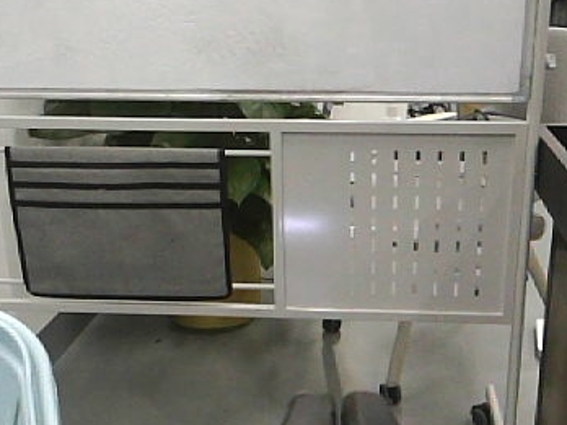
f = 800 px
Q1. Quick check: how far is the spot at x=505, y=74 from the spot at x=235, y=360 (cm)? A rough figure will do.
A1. 120 cm

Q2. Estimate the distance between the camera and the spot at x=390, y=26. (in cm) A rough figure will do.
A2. 136 cm

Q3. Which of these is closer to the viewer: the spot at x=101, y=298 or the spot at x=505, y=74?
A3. the spot at x=505, y=74

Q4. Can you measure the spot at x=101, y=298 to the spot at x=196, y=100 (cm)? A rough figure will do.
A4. 44 cm

